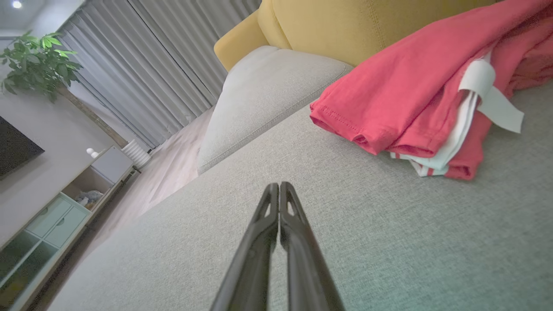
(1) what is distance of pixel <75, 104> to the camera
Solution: 2.65 metres
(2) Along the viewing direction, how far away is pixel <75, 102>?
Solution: 2.64 metres
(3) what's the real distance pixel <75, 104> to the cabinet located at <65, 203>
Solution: 1.56 metres
